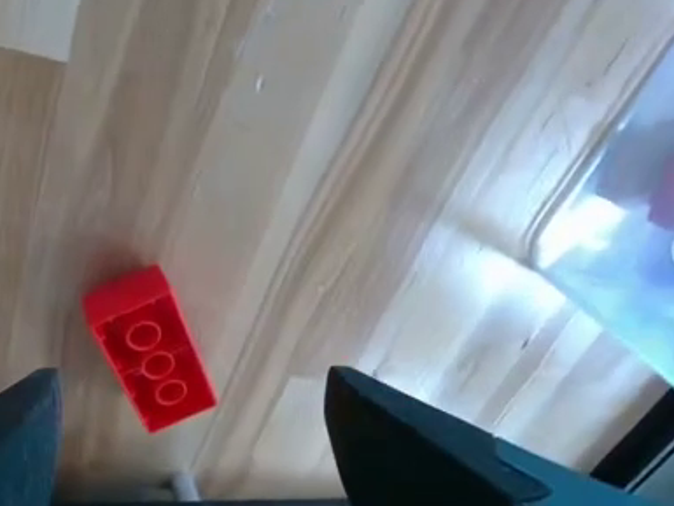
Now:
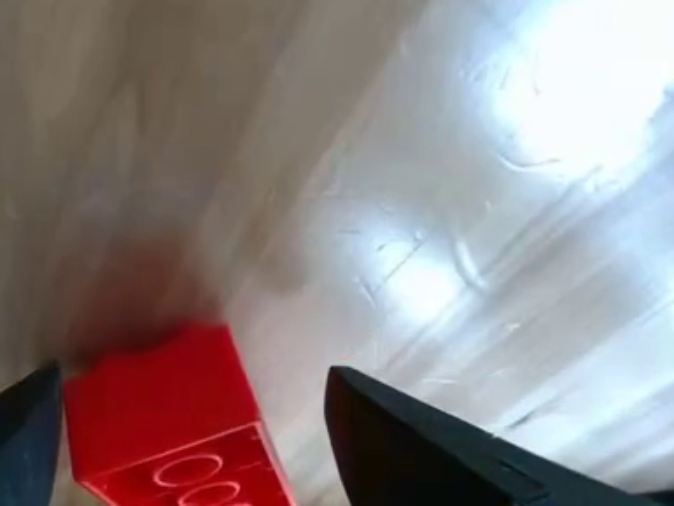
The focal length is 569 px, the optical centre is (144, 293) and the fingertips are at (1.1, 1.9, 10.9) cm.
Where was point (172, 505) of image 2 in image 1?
[139, 369]
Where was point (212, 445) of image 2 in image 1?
[153, 313]
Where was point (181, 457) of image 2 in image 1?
[139, 321]
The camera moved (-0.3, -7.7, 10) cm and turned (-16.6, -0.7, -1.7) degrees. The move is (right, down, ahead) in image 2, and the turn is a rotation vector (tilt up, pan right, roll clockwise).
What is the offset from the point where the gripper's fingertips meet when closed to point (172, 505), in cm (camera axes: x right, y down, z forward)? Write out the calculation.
In image 1: (139, 369)
Lens distortion: small
Corrected for the turn = (139, 369) rotated by (16.6, 0.7, 1.7) degrees = (146, 203)
Parallax in y = 203 - 505 = -302 px
Pixels from centre = 203 - 293 = -90 px
Depth = (focal length · move down - pixels from centre · move ahead) / parallax = (569 · (-7.7) - (-90) · 10) / (-302) = (-4381.3 - (-900)) / (-302) = -3481.3 / (-302) = 11.5 cm
Right of the camera = (x - centre x) · depth / focal length = (172 - 144) · 11.5 / 569 = 0.6 cm
Down from the camera = (y - centre y) · depth / focal length = (505 - 293) · 11.5 / 569 = 4.3 cm
From the fingertips = (right, down, depth) - fingertips = (0.6, 4.3, 11.5) - (1.1, 1.9, 10.9) = (-0.5, 2.4, 0.6) cm
Between the fingers? no
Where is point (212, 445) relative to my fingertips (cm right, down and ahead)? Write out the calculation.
In image 1: (153, 313)
Lens distortion: small
Corrected for the turn = (153, 313) rotated by (16.6, 0.7, 1.7) degrees = (162, 145)
Parallax in y = 145 - 445 = -300 px
Pixels from centre = 145 - 293 = -148 px
Depth = (focal length · move down - pixels from centre · move ahead) / parallax = (569 · (-7.7) - (-148) · 10) / (-300) = (-4381.3 - (-1480)) / (-300) = -2901.3 / (-300) = 9.7 cm
Right of the camera = (x - centre x) · depth / focal length = (212 - 144) · 9.7 / 569 = 1.2 cm
Down from the camera = (y - centre y) · depth / focal length = (445 - 293) · 9.7 / 569 = 2.6 cm
From the fingertips = (right, down, depth) - fingertips = (1.2, 2.6, 9.7) - (1.1, 1.9, 10.9) = (0.1, 0.7, -1.2) cm
Between the fingers? yes
